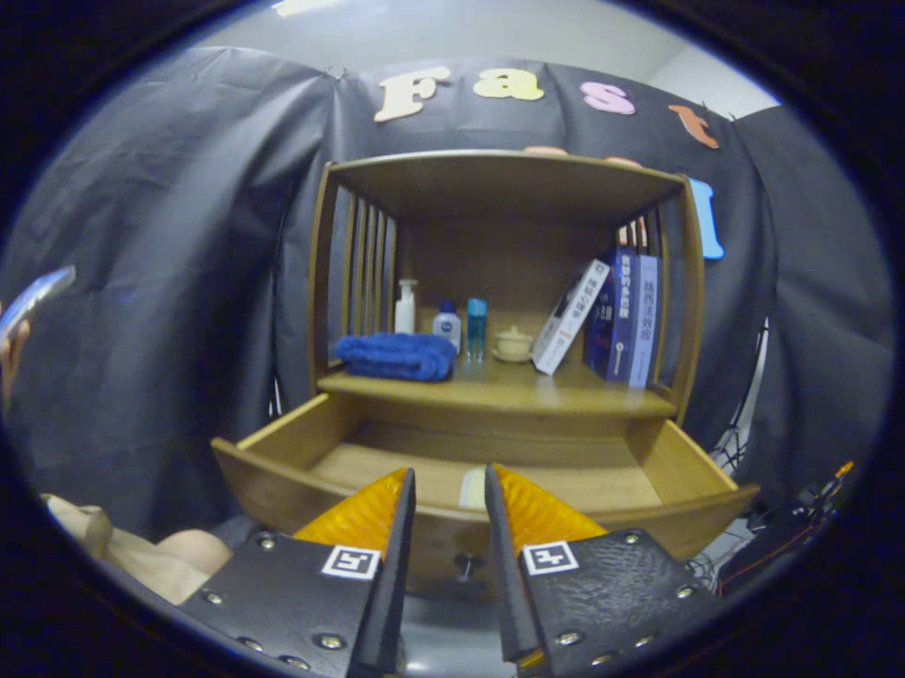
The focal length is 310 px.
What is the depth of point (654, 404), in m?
0.366
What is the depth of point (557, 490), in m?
0.351
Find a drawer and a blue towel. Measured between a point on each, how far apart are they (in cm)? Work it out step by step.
Drawer: pixel (621, 467), depth ≈ 38.8 cm
Blue towel: pixel (391, 356), depth ≈ 44.6 cm
Difference across the image ≈ 39.8 cm
Depth difference = 44.6 − 38.8 = 5.8 cm
Straight-line distance = √(difference across the image² + depth difference²) = √(39.8² + 5.8²) = 40.2 cm
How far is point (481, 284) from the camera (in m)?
0.693
